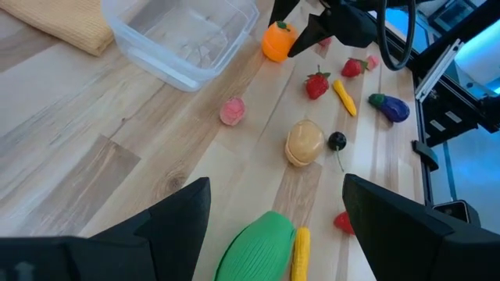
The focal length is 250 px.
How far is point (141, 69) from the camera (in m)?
0.271
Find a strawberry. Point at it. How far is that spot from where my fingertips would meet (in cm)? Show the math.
Where the fingertips would meet: at (275, 187), depth: about 11.0 cm
Strawberry: at (316, 82), depth: about 36.8 cm
Forward = object depth - fingertip depth = 36.8 - 11.0 = 25.8 cm
Right of the fingertips: about 8.3 cm
Down from the fingertips: about -10.8 cm
Distance = sqrt(forward^2 + right^2 + down^2) = sqrt(25.8^2 + 8.3^2 + (-10.8)^2) = 29.2 cm
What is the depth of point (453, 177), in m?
2.161
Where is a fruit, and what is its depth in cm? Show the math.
Position in the image: (280, 34)
Opposite edges: (263, 34), (290, 46)
Size in the image = sqrt((290 - 263)^2 + (46 - 34)^2) = 30 px
Actual size: about 4.3 cm
Distance from the camera = focal length * actual size / size in the image = 250 * 4.3 / 30 = 35.8 cm
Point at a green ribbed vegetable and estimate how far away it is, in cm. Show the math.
Position in the image: (254, 261)
Opposite edges: (233, 241), (287, 263)
Size in the image = sqrt((287 - 233)^2 + (263 - 241)^2) = 58 px
Actual size: about 4.6 cm
Distance from the camera = focal length * actual size / size in the image = 250 * 4.6 / 58 = 19.8 cm
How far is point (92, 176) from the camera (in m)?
0.201
